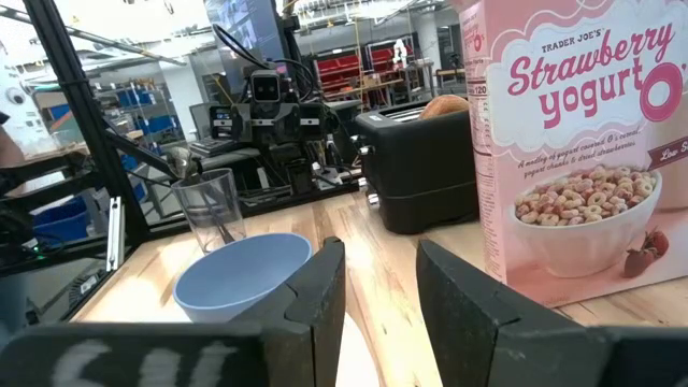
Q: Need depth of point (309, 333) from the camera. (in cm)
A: 6.3 cm.
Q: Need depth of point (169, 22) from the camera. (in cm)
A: 412.5 cm.
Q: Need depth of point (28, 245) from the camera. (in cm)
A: 78.5 cm.
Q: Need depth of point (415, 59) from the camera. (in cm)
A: 435.4 cm.
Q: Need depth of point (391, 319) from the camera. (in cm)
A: 35.8 cm.
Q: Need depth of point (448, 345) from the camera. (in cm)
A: 8.5 cm.
